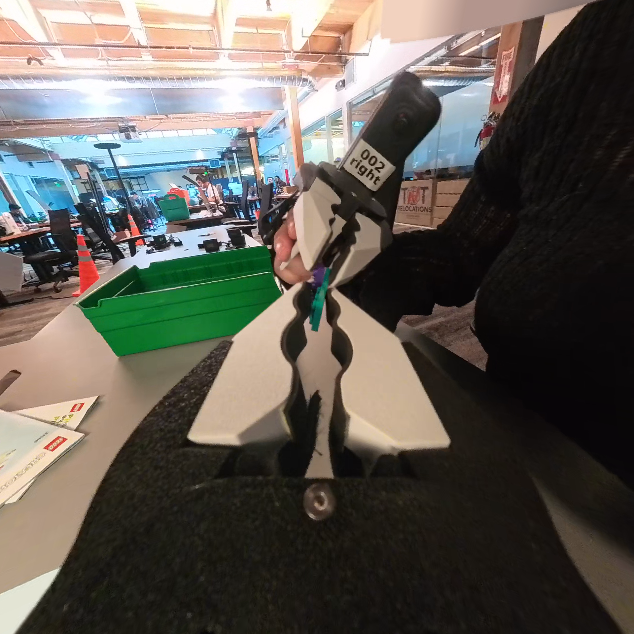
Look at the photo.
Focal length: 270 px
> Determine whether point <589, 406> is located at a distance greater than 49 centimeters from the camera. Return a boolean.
False
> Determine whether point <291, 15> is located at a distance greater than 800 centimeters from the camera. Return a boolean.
False
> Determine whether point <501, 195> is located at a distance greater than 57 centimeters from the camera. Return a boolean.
False
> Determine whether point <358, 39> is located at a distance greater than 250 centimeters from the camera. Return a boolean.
True
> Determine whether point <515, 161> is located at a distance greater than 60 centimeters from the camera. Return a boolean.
False
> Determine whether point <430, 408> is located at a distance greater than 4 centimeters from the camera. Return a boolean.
True
